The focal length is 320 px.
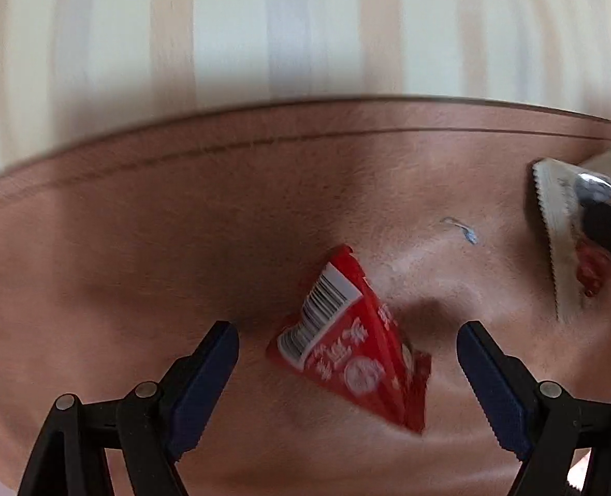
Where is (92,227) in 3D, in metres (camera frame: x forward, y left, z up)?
(0.090, 0.072, 0.006)

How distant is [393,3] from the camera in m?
0.067

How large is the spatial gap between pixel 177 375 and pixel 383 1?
4.68 inches

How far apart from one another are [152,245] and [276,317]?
0.050 m

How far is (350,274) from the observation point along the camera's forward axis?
0.327ft

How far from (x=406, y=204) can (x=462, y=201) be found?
21mm

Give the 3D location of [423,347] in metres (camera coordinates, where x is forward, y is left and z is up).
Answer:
(0.123, -0.049, -0.043)

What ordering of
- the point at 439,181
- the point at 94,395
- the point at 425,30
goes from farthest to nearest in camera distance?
the point at 94,395 > the point at 439,181 > the point at 425,30

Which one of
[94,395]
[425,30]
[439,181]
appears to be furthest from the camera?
[94,395]

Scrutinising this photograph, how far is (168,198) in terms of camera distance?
0.297 ft

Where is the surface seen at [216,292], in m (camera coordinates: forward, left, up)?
(0.105, 0.031, -0.015)

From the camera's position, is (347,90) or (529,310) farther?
(529,310)

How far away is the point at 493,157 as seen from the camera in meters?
0.091

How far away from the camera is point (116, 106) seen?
0.235 ft

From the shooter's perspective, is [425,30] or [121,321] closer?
[425,30]

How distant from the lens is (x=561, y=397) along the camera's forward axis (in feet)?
0.178

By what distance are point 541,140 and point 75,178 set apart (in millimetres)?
166

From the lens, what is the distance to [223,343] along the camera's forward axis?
0.101 m

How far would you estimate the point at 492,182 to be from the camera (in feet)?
0.311

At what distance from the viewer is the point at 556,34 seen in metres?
0.072

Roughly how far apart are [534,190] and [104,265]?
0.161 metres

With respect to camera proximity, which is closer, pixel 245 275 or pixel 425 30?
pixel 425 30

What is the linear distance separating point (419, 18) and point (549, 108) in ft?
0.204
